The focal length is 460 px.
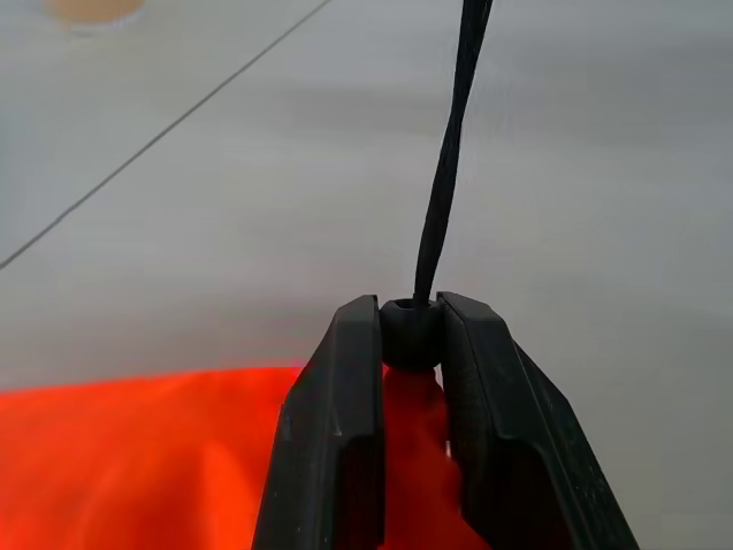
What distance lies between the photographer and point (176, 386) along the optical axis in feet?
0.40

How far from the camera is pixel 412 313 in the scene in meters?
0.09

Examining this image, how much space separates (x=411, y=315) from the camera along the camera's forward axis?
9.1cm

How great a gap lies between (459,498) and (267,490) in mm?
32

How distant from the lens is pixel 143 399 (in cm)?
11.9

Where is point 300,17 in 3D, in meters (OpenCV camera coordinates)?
(-0.042, -0.165, 0.289)

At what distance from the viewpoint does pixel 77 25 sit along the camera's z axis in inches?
10.86

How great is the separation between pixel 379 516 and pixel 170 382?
0.272 feet

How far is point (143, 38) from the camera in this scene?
27.7 cm

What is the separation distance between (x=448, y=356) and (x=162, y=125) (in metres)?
0.20

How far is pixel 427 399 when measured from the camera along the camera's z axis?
90 mm

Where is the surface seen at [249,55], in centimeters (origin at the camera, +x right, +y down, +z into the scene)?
(-6.7, -12.6, 26.0)

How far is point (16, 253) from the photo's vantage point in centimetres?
17.1

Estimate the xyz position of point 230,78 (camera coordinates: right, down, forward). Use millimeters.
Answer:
(-74, -107, 245)

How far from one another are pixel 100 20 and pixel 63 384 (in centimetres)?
25.2

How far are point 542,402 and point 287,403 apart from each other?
3.8cm

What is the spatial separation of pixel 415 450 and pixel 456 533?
1.6 centimetres

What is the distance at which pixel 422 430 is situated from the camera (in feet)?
0.28
